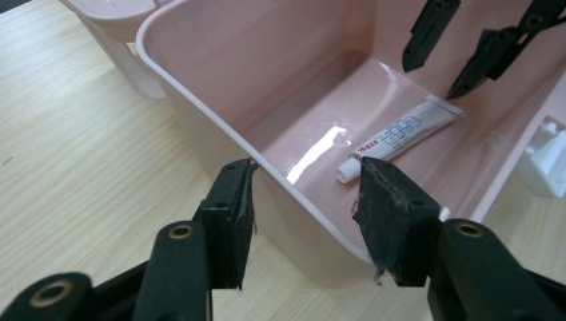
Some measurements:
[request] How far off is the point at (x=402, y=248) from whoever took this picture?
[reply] 0.071 m
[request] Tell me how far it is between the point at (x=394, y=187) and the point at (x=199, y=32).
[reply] 0.135 m
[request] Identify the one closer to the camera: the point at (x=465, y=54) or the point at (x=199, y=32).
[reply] The point at (x=199, y=32)
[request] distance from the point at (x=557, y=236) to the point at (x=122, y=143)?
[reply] 0.351 m
